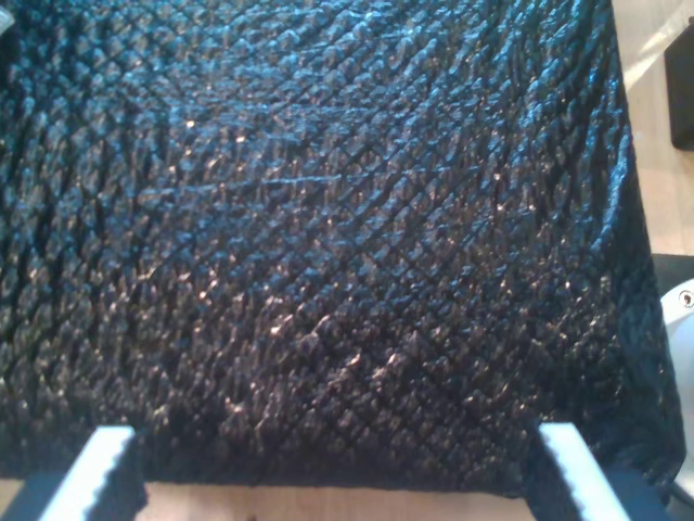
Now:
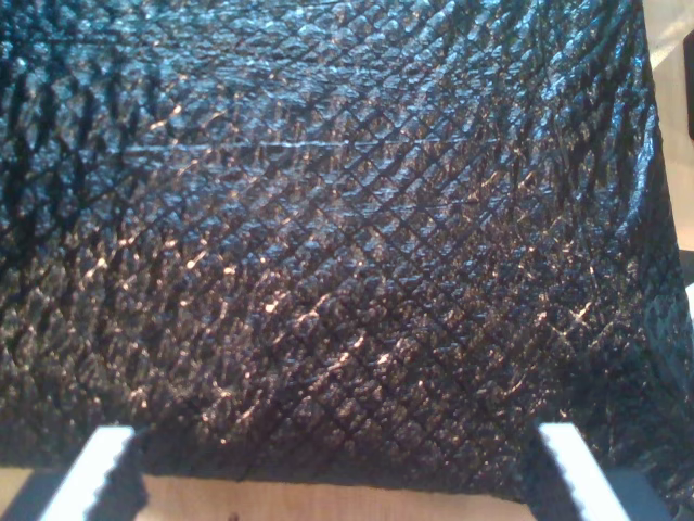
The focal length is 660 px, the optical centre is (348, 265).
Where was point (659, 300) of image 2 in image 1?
[633, 309]
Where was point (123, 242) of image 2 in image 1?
[141, 277]
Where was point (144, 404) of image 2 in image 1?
[166, 421]
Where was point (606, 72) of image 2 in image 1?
[581, 97]
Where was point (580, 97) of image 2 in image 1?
[556, 122]
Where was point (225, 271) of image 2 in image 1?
[233, 300]
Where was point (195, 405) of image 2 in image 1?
[211, 421]
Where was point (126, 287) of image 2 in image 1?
[146, 317]
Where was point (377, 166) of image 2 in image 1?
[368, 197]
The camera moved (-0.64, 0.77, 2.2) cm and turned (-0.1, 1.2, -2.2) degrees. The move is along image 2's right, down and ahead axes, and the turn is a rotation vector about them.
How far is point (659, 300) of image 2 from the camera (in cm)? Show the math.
Same point in image 1: (633, 309)
Lens distortion: small
With the camera's turn undone = (633, 309) rotated by (0.1, -1.2, 2.2) degrees = (615, 318)
Disparity in x = 615 − 659 = -44 px
Pixels from centre = 615 − 348 = 267 px
Depth = (focal length × move right − pixels from centre × move ahead) ÷ disparity = (660 × (-0.64) − 267 × 2.2) ÷ (-44) = (-422.4 − 587.4) ÷ (-44) = -1009.8 ÷ (-44) = 22.9 cm
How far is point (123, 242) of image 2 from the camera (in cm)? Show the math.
Same point in image 1: (141, 277)
Lens distortion: small
With the camera's turn undone = (141, 277) rotated by (0.1, -1.2, 2.2) degrees = (125, 268)
Disparity in y = 268 − 242 = 26 px
Pixels from centre = 268 − 265 = 3 px
Depth = (focal length × move down − pixels from centre × move ahead) ÷ disparity = (660 × 0.77 − 3 × 2.2) ÷ 26 = (508.2 − 6.6) ÷ 26 = 501.6 ÷ 26 = 19.3 cm
